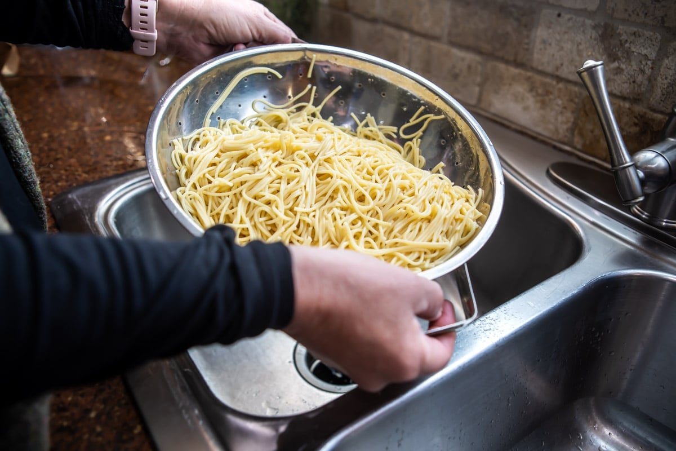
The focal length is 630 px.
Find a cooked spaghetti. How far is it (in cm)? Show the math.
Location: (323, 184)
Edges: (174, 151), (480, 216)
Apparent size = √((480 - 174)² + (216 - 151)²) = 313 px
Real size ≈ 25.2 cm
Distance from the camera = focal length · real size / apparent size = 630 · 25.2 / 313 = 50.7 cm
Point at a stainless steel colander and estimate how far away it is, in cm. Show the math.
Location: (354, 95)
Edges: (167, 92), (491, 144)
Apparent size = √((491 - 167)² + (144 - 92)²) = 328 px
Real size ≈ 27.9 cm
Distance from the camera = focal length · real size / apparent size = 630 · 27.9 / 328 = 53.6 cm
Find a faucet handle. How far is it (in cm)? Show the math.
Location: (612, 134)
Edges: (588, 61), (634, 204)
Apparent size = √((634 - 588)² + (204 - 61)²) = 150 px
Real size ≈ 11.8 cm
Distance from the camera = focal length · real size / apparent size = 630 · 11.8 / 150 = 49.6 cm
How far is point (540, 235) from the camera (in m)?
0.600
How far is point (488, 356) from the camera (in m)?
0.434
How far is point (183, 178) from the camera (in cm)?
49.1
